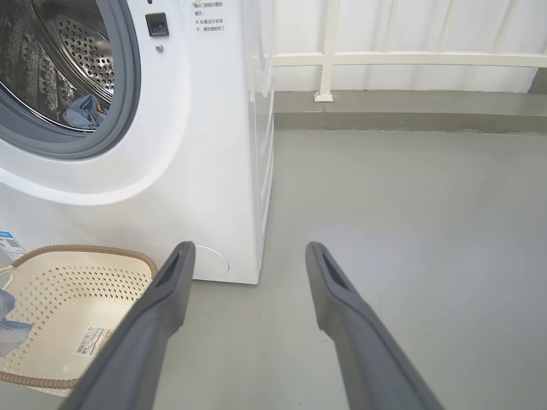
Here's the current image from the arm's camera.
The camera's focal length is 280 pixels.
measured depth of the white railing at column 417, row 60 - 98.6 centimeters
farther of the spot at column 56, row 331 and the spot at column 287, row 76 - the spot at column 287, row 76
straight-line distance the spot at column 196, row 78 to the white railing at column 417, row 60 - 96.2 centimeters
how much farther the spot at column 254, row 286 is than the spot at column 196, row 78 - 26.6 centimeters
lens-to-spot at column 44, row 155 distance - 39.1 centimeters
